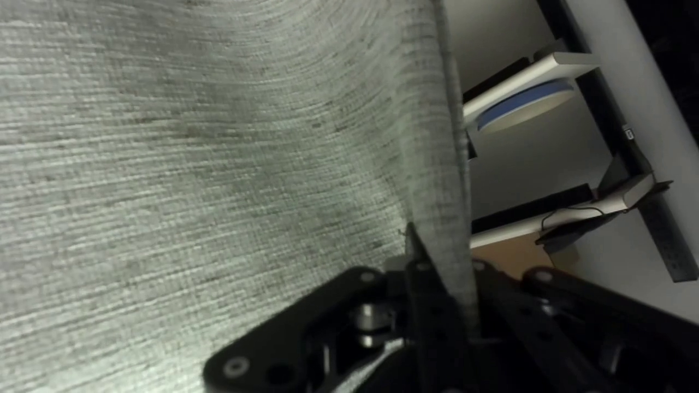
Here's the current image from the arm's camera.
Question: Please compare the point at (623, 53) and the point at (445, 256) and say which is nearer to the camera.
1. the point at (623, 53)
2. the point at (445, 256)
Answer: 2.

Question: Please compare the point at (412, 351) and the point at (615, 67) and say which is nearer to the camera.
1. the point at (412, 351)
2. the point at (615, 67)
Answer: 1.

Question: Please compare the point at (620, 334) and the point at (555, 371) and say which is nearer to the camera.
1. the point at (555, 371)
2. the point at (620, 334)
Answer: 1.

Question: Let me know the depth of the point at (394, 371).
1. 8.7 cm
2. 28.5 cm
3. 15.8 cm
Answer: 1.

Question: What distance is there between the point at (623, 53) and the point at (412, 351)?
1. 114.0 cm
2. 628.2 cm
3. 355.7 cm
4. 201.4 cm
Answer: 1.

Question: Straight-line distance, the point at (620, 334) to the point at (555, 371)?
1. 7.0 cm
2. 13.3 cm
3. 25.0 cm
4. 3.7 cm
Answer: 4.

